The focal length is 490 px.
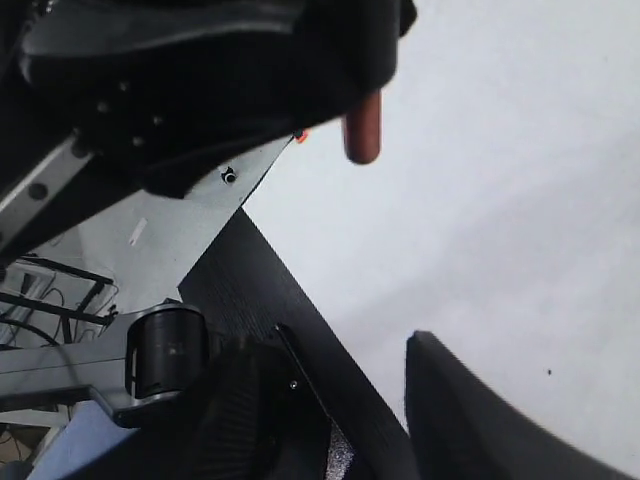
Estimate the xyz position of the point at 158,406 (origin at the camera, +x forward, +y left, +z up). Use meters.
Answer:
(0.399, 0.133, -0.151)

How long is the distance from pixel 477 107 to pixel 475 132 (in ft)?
0.099

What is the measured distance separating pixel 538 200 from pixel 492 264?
0.224 ft

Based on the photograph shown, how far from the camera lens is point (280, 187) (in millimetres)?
686

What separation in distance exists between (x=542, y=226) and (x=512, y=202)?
3.7 cm

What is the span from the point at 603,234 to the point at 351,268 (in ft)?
0.813

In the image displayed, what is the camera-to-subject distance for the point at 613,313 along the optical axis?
359 mm

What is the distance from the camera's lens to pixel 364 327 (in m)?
0.500

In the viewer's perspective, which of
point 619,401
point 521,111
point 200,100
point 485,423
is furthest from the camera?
point 521,111

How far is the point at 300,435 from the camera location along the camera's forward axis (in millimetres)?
493

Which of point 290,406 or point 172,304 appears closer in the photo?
point 172,304

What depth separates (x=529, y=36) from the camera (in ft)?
1.654

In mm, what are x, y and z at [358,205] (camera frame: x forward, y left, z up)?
(572, -41, 15)

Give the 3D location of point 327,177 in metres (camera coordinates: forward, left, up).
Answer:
(0.628, -0.005, 0.053)

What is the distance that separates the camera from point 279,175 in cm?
69.9

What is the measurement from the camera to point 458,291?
1.465ft

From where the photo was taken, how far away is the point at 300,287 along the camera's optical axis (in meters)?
0.583

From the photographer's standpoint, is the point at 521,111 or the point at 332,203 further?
the point at 332,203

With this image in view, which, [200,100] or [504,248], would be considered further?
[504,248]

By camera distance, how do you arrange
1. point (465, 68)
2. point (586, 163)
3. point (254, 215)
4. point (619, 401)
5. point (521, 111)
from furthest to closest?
point (254, 215), point (465, 68), point (521, 111), point (586, 163), point (619, 401)

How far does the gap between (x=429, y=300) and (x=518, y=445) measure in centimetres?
39.8

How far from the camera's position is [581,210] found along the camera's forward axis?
1.323 ft

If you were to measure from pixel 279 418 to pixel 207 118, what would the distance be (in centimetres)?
46.7
